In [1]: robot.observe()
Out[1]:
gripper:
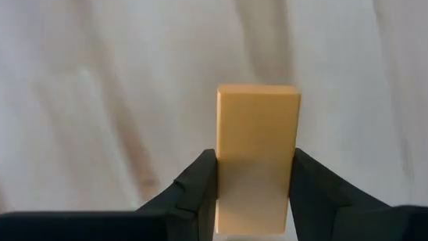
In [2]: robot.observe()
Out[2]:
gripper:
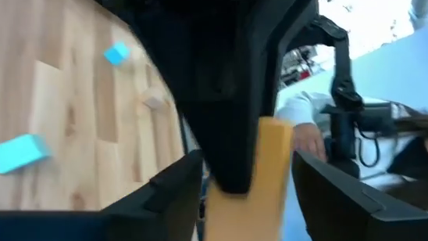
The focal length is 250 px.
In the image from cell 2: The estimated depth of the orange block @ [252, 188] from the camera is 3.9 in.
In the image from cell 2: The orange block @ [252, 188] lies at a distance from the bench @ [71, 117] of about 14.2 in.
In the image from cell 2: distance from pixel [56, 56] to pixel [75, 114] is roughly 3.8 in
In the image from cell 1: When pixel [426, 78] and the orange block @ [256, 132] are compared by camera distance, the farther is pixel [426, 78].
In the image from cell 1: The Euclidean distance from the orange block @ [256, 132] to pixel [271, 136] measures 0.2 in.
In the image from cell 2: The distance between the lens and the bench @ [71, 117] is 15.0 in.
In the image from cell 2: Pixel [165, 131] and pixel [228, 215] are 18.6 in apart.
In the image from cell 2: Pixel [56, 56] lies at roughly 15.7 in from the camera.
